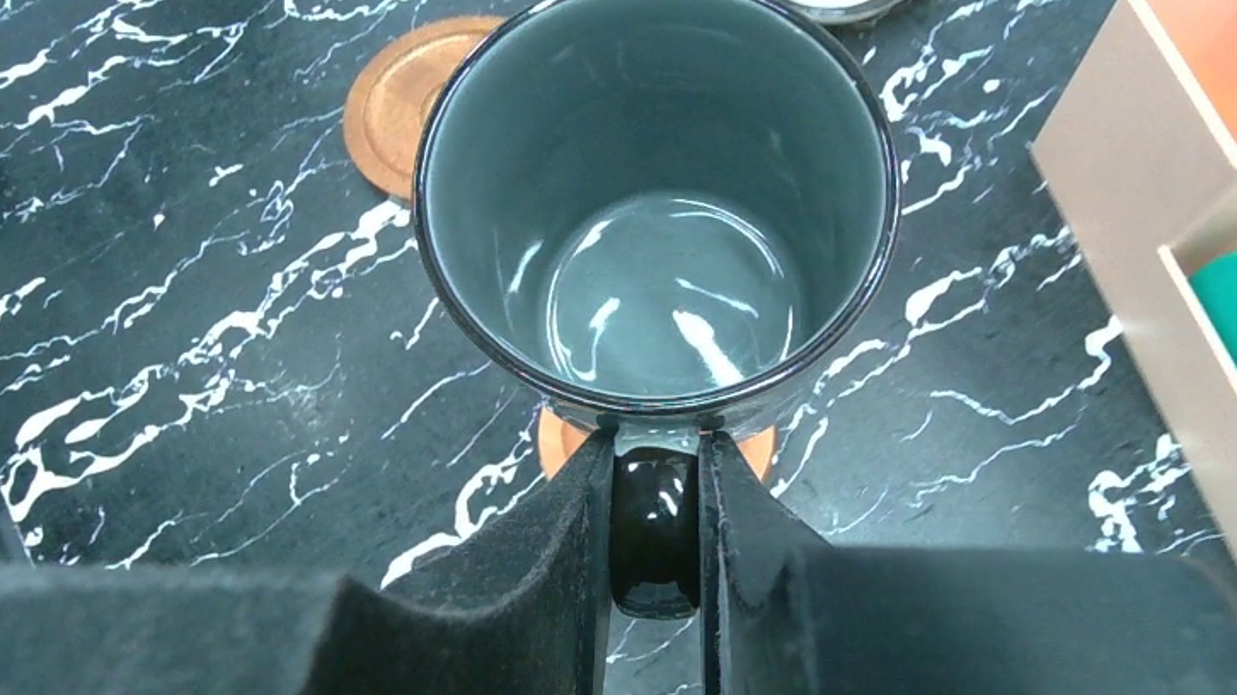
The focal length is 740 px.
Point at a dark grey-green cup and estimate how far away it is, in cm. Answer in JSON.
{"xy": [655, 198], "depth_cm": 18.2}
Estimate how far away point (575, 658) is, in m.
0.087
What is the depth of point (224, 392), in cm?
29.9
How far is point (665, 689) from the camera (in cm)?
25.3
